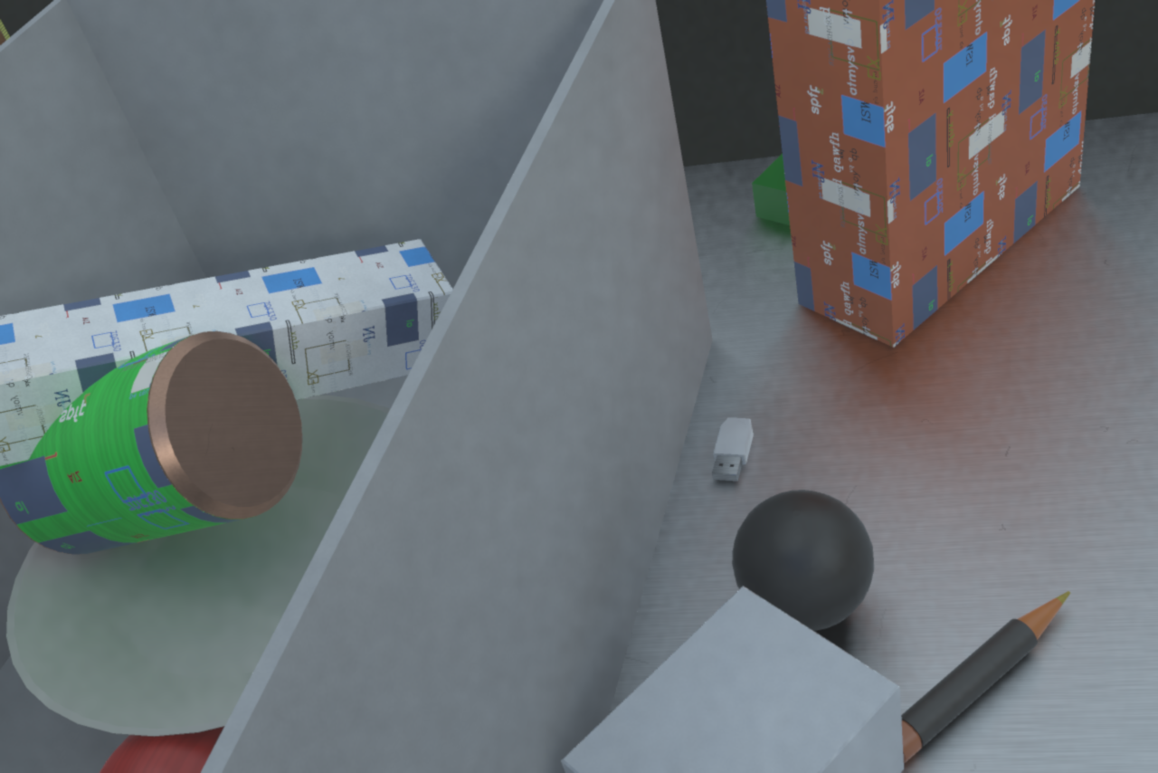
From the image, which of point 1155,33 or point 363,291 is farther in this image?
point 1155,33

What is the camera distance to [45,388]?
46.9 centimetres

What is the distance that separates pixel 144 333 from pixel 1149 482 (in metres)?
0.42

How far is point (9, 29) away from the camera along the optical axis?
115.3 cm

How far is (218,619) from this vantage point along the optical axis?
0.50 m

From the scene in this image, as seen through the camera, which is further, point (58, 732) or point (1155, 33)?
point (1155, 33)

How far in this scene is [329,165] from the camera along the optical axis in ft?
2.08

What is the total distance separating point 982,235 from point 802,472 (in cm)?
17.1

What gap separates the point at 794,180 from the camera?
60.3cm

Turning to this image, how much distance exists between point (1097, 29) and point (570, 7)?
27.11 inches

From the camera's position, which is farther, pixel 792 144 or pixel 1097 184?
pixel 1097 184

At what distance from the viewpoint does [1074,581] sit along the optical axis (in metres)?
0.50

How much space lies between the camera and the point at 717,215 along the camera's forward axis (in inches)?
29.03

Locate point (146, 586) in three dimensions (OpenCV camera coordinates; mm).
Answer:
(-186, 86, 525)

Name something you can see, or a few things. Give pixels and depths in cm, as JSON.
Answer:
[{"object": "can", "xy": [161, 449], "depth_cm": 44.3}, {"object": "ball", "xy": [805, 557], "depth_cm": 46.9}]

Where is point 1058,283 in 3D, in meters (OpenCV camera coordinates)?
(0.248, -0.053, 0.631)

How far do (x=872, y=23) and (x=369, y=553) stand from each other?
13.04 inches

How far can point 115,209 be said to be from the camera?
641 mm
